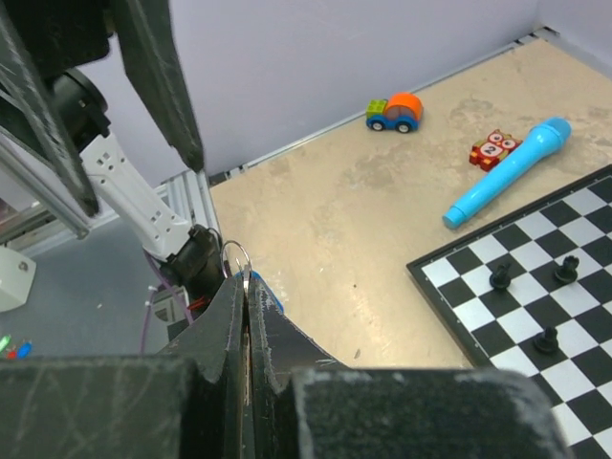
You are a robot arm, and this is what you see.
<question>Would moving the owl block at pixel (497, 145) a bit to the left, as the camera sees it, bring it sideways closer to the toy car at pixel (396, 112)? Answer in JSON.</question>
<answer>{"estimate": "yes"}</answer>
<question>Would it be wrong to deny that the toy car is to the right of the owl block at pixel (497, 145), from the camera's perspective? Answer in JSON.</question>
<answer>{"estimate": "no"}</answer>
